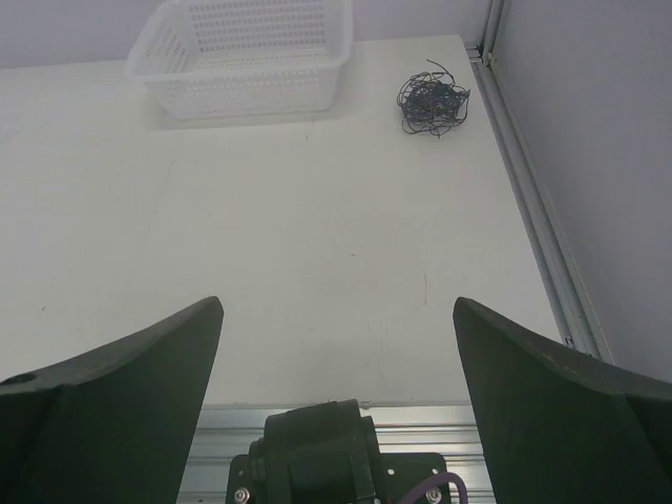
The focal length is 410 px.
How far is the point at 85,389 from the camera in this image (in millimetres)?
71

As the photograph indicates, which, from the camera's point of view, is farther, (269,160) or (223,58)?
(223,58)

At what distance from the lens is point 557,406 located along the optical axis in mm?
78

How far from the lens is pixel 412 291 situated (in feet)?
1.651

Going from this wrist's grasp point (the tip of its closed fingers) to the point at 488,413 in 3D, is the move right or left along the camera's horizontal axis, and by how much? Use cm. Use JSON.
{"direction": "right", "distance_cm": 4.3}

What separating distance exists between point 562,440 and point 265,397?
39.8 centimetres

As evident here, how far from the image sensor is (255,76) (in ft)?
2.025

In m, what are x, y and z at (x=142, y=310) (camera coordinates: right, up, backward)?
(-0.242, -0.072, -0.504)

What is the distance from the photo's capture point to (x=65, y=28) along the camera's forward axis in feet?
2.693

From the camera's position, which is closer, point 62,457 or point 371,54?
point 62,457

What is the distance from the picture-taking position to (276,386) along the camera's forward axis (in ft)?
1.450

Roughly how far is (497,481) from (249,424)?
358mm

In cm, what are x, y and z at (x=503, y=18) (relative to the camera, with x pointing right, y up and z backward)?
(31.6, 44.6, -77.9)

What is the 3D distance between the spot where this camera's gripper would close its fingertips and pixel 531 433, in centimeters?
7.8

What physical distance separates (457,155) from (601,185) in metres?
0.211

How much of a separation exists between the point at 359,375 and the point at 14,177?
648 mm

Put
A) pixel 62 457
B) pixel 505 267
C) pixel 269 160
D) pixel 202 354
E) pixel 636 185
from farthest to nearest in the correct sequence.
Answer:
1. pixel 269 160
2. pixel 505 267
3. pixel 636 185
4. pixel 202 354
5. pixel 62 457

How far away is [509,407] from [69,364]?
100mm

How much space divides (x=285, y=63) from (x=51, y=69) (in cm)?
50.6

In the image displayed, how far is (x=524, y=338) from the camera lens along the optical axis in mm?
98

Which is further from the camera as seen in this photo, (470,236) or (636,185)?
(470,236)

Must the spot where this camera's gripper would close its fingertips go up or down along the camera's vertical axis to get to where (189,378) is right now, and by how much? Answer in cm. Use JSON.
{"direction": "down", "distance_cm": 1.9}

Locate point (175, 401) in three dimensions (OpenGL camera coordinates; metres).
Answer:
(-0.044, -0.040, -0.109)

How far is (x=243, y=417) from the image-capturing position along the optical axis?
0.424 metres

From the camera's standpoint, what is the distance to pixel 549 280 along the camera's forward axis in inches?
20.24

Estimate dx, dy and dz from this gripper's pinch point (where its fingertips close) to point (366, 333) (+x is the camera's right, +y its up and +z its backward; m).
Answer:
(0.035, -0.076, -0.324)

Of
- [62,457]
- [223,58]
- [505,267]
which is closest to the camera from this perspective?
[62,457]
